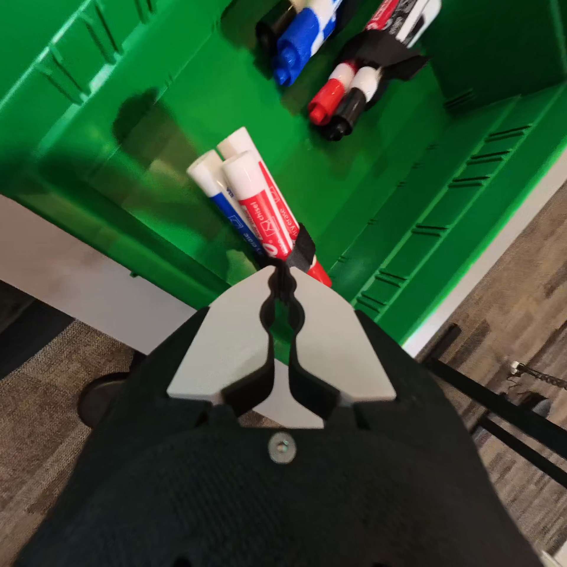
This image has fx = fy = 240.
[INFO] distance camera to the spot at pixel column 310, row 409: 3.0 in
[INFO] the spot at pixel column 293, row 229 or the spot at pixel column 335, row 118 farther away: The spot at pixel column 335, row 118
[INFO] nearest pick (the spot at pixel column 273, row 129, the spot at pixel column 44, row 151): The spot at pixel column 44, row 151
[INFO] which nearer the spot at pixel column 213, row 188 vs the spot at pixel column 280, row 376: The spot at pixel column 213, row 188
